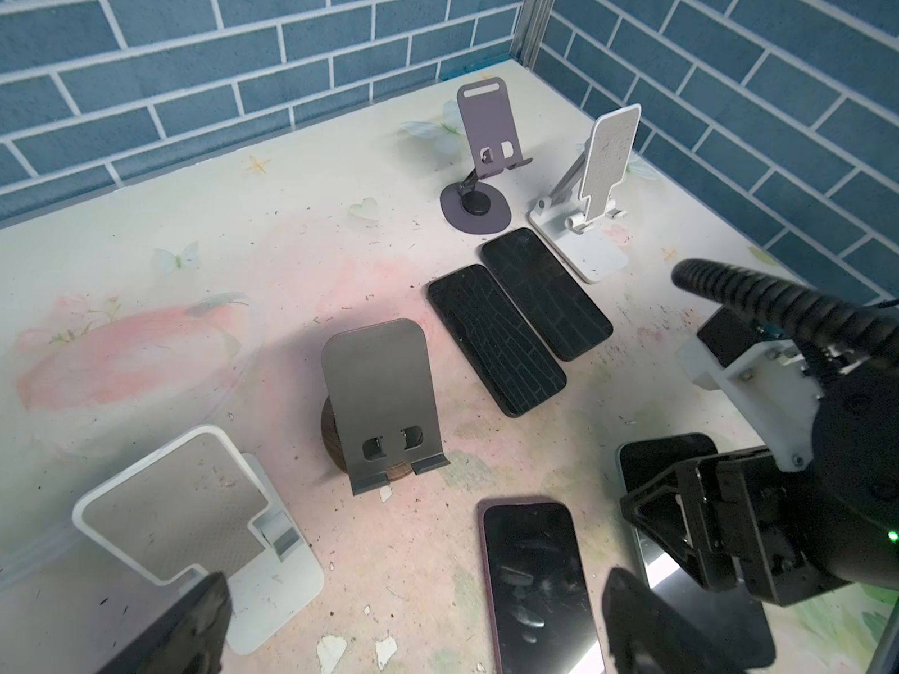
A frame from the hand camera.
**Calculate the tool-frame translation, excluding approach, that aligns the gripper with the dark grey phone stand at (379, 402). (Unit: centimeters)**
2.4 cm to the left; 4.5 cm down

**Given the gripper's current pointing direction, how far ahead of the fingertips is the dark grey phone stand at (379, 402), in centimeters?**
around 14.4 cm

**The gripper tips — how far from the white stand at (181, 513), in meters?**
around 0.140 m

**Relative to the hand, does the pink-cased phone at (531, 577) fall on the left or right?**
right

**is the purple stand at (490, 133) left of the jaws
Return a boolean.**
false

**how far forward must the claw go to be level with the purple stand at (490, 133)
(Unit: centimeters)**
around 36.5 cm

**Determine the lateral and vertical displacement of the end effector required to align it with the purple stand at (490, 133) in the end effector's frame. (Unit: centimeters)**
7.4 cm to the right; 10.7 cm up

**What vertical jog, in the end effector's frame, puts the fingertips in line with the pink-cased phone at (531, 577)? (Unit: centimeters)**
15.8 cm down

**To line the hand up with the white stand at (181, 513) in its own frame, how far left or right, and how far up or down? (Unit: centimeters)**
11.1 cm to the left; 5.3 cm down

